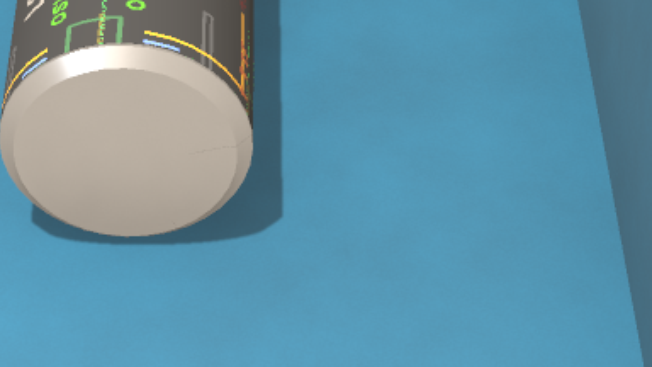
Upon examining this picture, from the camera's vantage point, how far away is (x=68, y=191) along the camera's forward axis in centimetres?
55.1

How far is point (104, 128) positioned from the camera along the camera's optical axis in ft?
1.76

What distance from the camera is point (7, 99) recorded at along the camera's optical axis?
21.12 inches

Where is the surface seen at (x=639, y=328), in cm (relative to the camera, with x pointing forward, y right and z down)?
(54.8, 8.0, 3.7)

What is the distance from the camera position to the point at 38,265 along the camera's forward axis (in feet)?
1.83

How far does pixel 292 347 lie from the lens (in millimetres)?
540

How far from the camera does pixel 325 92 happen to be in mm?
616

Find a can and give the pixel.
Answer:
[134, 22]

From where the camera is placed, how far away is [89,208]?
55.5cm

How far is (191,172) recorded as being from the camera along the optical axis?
1.795 ft
